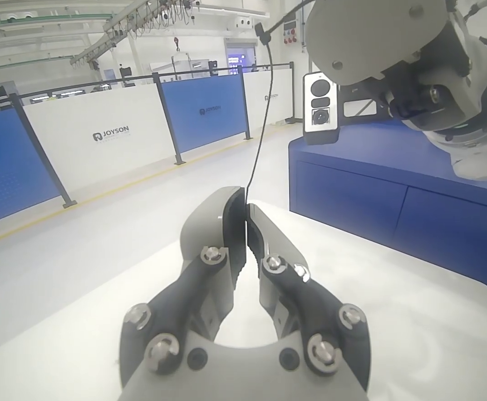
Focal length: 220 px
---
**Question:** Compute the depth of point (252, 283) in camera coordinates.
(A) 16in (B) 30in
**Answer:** A

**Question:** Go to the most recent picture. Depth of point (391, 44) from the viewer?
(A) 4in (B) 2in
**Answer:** A

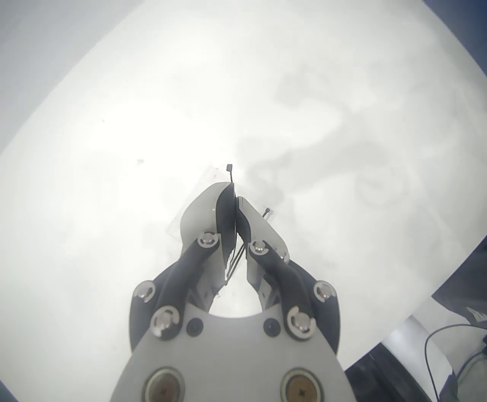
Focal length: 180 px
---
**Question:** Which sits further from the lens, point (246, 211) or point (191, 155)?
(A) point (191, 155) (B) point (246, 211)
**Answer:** A

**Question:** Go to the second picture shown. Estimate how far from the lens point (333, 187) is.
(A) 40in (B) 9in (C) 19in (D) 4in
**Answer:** B

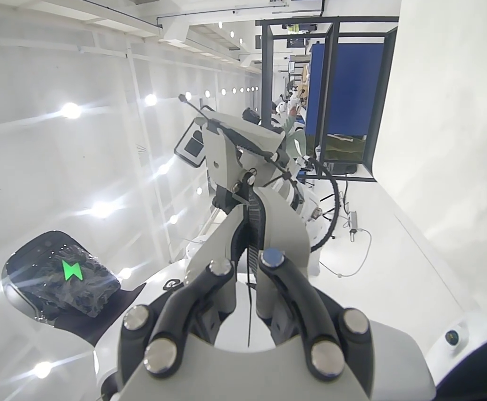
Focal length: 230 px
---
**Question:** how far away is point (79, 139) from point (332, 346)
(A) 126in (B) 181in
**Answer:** B

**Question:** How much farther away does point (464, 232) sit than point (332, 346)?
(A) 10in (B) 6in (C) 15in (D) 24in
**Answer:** A

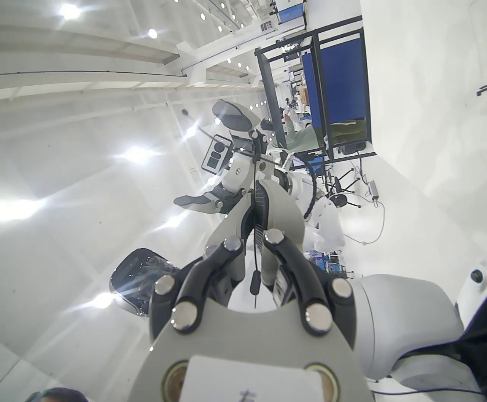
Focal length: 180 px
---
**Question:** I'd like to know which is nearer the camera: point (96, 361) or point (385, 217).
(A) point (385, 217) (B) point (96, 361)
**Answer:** A

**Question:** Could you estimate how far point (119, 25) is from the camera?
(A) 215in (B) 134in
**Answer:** B

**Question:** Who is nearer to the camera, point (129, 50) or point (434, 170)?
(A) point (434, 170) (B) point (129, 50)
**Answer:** A

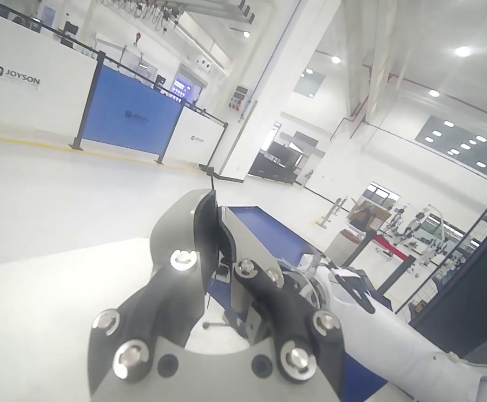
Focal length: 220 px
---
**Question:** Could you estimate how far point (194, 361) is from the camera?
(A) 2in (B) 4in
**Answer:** A

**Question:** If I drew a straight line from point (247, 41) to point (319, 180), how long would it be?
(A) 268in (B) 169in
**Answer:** B

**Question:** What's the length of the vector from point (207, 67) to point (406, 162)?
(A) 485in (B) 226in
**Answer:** B

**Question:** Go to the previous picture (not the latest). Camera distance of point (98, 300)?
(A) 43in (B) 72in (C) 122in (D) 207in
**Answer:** C

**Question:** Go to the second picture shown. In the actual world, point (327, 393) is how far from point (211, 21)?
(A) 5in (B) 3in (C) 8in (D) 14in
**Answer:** D

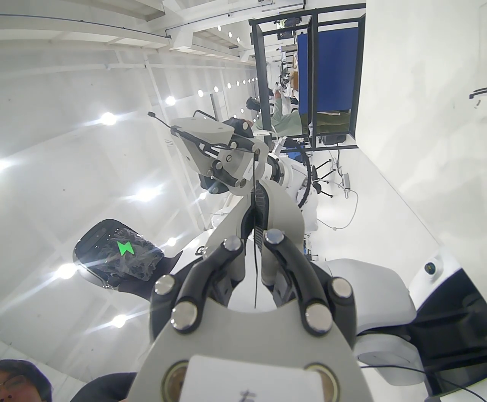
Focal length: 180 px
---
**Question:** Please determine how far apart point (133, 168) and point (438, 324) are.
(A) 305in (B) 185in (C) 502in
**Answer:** B

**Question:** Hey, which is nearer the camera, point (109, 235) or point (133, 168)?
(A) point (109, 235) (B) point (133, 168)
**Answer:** A

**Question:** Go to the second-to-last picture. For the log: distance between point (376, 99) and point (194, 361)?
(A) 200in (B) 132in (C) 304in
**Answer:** C

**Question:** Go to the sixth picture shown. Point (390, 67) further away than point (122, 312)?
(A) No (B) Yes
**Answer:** A

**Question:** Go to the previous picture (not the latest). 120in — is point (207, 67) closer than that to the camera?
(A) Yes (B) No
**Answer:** B

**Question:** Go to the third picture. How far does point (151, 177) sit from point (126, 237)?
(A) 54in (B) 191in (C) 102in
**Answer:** A

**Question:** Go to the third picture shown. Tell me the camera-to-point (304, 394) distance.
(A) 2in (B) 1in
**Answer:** A

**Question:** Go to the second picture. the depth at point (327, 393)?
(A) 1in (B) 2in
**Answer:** B

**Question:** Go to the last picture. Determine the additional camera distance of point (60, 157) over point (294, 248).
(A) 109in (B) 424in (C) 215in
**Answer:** A

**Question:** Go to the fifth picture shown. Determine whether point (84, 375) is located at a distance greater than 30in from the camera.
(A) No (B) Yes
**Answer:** A

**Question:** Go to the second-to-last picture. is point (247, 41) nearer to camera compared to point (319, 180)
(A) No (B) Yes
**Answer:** B

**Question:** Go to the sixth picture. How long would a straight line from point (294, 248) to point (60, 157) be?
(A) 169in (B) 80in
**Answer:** A

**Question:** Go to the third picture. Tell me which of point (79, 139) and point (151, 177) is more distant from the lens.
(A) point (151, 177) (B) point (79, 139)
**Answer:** A

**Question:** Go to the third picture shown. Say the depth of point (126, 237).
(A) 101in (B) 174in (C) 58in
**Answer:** B

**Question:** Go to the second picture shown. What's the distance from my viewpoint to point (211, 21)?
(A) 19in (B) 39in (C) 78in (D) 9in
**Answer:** D

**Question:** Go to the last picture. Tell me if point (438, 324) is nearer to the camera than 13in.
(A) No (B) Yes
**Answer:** A

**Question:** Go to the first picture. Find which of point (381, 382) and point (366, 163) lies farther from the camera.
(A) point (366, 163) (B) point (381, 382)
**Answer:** A

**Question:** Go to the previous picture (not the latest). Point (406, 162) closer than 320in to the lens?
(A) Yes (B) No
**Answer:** A

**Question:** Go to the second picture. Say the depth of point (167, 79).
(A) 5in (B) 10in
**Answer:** B

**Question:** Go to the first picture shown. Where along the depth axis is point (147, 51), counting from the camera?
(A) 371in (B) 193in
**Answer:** B

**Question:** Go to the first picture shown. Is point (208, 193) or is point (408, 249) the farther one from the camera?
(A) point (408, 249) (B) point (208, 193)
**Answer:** B

